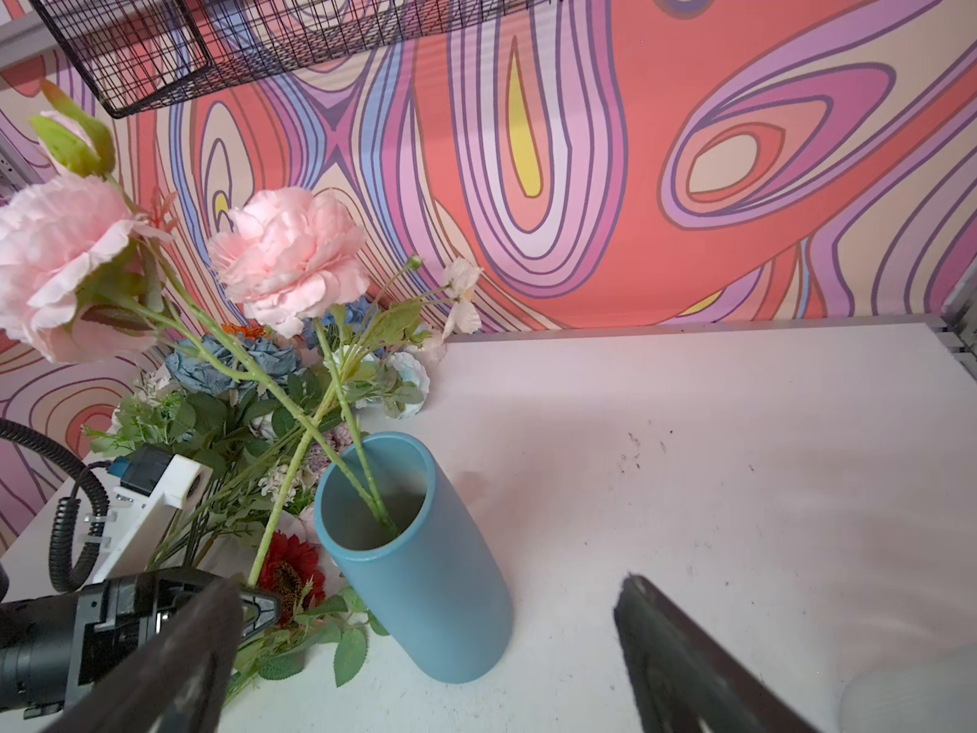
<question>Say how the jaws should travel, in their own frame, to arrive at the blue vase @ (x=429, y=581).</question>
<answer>Shift 3 millimeters right, 112 millimeters down and 88 millimeters forward.</answer>
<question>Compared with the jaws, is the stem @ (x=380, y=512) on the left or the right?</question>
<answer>The answer is left.</answer>
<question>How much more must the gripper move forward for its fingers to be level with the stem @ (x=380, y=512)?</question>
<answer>121 millimeters ahead.</answer>
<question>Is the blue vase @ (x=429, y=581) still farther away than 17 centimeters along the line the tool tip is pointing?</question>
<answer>Nope</answer>
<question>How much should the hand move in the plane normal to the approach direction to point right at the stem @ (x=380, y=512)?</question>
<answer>To center the stem @ (x=380, y=512) on the tool axis, the gripper moves 26 millimeters left and 97 millimeters down.</answer>
